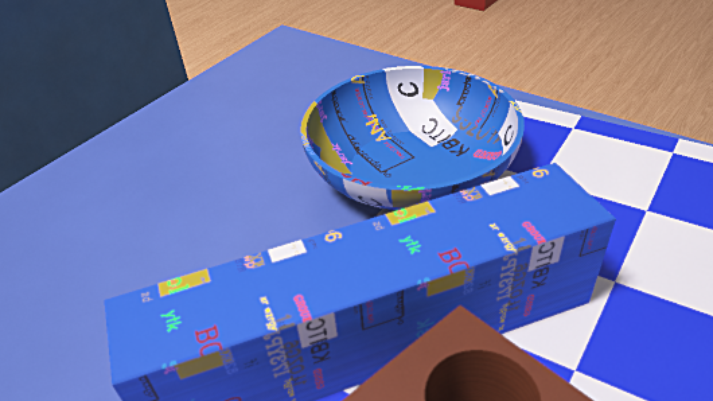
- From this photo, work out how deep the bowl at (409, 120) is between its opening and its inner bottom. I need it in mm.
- 31 millimeters.
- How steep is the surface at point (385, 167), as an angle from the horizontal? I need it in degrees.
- 0 degrees.
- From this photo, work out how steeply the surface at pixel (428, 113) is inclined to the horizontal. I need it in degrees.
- 39 degrees.
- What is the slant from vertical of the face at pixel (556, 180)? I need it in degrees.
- 90 degrees.
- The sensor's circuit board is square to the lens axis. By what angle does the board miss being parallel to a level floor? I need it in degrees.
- 50 degrees.
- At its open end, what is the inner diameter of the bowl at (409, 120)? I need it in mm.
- 117 millimeters.
